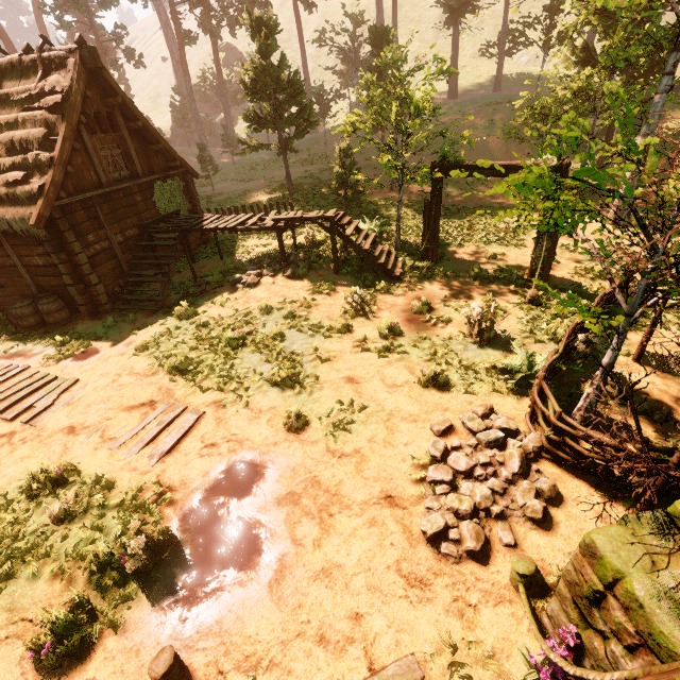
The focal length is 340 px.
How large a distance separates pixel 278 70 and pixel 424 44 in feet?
161

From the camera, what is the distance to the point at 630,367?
24.6 ft

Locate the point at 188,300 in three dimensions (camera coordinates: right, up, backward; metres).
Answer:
(-5.40, 1.42, -12.12)

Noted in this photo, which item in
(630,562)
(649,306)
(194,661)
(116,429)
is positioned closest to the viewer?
(630,562)

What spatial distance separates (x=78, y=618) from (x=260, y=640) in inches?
91.2

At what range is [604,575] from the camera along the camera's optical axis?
298cm

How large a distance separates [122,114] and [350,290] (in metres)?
11.7

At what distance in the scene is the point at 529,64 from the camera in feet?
140

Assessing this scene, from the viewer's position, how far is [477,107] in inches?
1234

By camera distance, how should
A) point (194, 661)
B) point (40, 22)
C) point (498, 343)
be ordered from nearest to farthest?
point (194, 661)
point (498, 343)
point (40, 22)

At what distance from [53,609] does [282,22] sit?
86882mm

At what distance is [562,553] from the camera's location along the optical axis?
454 centimetres

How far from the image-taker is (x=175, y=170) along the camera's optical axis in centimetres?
1589

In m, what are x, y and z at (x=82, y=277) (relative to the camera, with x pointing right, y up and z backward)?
(-8.72, 2.10, -11.51)

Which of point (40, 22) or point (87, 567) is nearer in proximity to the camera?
point (87, 567)

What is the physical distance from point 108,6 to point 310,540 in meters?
43.9

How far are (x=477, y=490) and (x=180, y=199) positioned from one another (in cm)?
1724

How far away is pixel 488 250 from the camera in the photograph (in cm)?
1344

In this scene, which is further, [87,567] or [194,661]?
[87,567]

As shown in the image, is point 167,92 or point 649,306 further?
point 167,92

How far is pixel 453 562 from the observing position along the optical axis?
455 cm

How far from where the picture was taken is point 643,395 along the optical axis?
22.1 feet

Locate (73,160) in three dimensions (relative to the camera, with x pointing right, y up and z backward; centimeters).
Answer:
(-903, 608, -1154)
